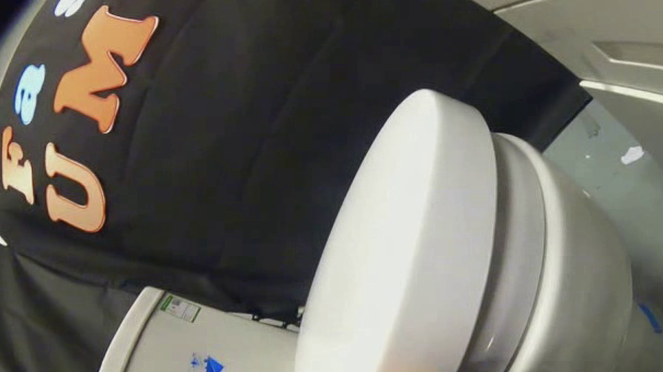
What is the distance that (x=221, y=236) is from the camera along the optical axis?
1094mm

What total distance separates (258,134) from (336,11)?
392 mm

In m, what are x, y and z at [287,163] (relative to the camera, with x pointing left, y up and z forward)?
(0.120, 0.070, 0.942)

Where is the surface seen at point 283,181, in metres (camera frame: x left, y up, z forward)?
(0.135, 0.018, 0.974)

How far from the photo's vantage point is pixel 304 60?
2.619ft

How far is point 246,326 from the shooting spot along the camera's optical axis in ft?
1.943

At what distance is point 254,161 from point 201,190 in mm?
212

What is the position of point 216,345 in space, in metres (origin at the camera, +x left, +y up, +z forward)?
(0.225, -0.289, 0.530)

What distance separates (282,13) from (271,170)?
0.467 m

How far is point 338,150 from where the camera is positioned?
911 millimetres

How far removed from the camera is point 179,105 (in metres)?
0.880

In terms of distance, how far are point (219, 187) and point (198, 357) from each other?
0.595m

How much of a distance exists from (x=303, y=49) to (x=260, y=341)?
0.704 m

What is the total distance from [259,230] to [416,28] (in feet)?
2.509

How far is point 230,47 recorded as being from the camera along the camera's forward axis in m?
0.793

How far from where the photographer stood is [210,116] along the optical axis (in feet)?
2.917

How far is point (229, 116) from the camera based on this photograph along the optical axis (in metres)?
0.885

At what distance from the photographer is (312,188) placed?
0.978 metres
